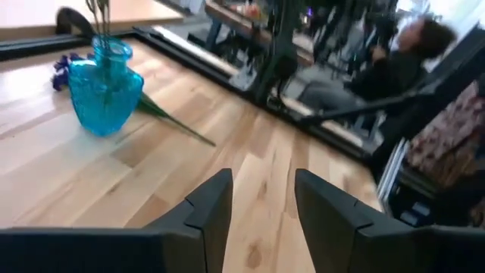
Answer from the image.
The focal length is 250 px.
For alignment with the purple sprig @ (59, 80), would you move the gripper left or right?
left
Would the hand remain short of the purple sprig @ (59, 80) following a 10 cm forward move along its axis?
yes
